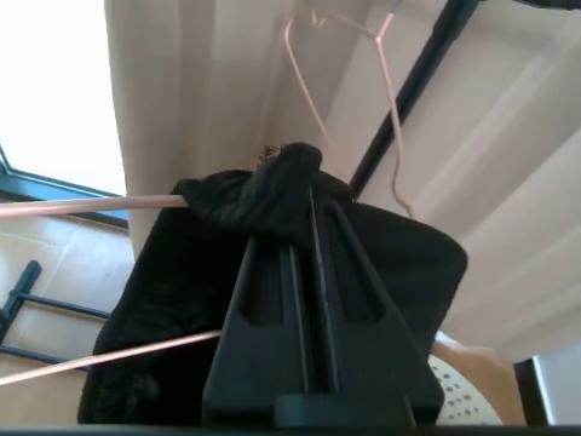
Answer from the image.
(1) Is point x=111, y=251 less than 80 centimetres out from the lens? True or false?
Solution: False
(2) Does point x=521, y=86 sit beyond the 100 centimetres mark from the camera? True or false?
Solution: False
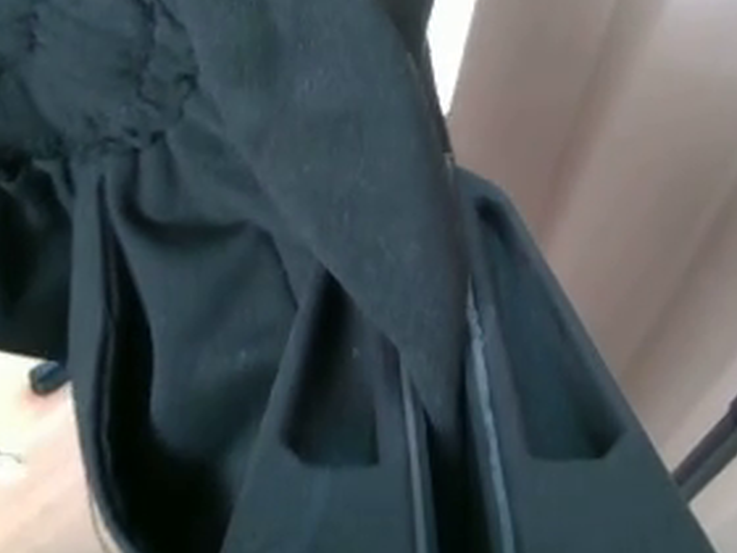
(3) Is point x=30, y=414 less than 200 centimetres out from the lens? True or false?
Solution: True
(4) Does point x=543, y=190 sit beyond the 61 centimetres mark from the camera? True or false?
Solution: True
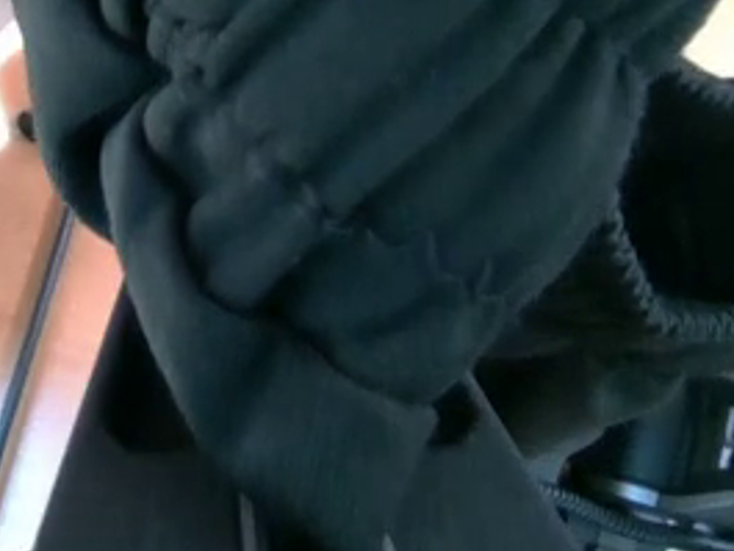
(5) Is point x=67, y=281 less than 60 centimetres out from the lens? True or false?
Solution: False
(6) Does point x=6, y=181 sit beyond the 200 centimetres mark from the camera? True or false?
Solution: False
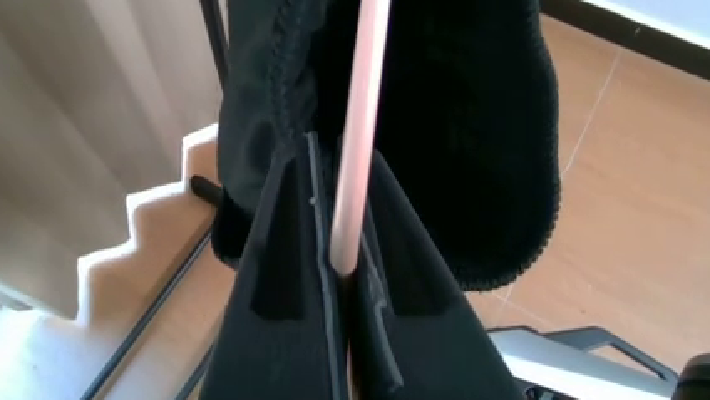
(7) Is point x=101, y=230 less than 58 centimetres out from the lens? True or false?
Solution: False
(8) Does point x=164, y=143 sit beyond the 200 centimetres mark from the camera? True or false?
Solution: False
